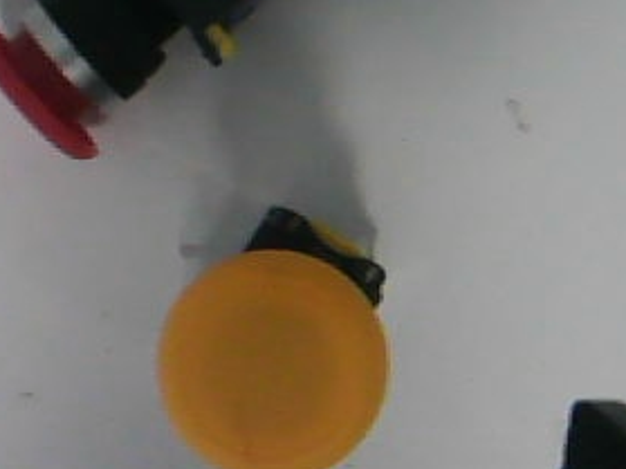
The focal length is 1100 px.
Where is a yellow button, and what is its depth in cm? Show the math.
Pixel: (270, 348)
Endpoints: (160, 365), (387, 365)
Apparent size = 387 - 160 = 227 px
True size ~ 3.8 cm
Depth = focal length * true size / apparent size = 1100 * 3.8 / 227 = 18.4 cm
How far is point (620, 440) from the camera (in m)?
0.10
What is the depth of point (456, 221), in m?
0.26
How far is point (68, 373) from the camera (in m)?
0.27
